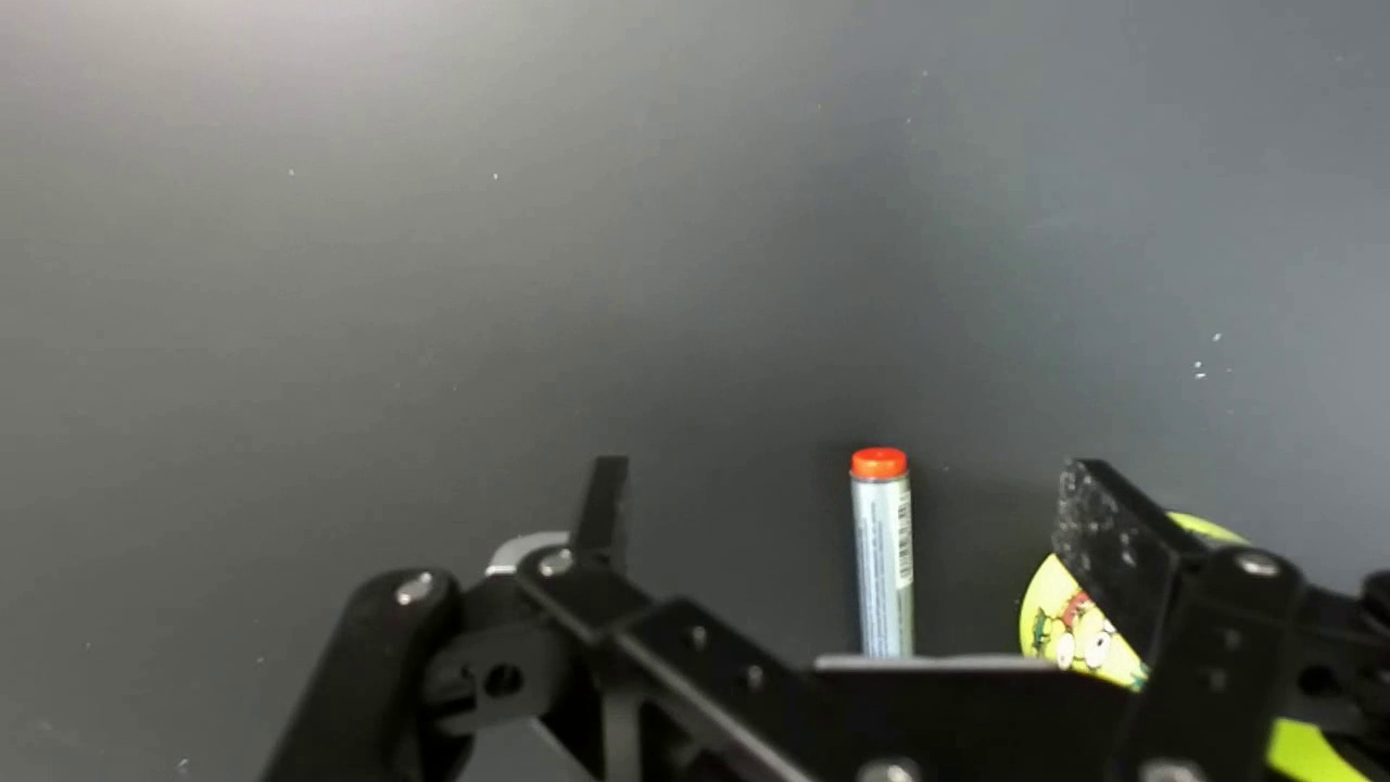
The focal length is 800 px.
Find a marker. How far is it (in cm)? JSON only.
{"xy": [885, 559], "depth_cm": 26.5}
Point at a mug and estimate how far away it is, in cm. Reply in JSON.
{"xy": [1070, 634], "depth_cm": 24.9}
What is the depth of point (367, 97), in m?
0.27
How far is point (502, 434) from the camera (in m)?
0.29
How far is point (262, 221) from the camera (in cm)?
27.8
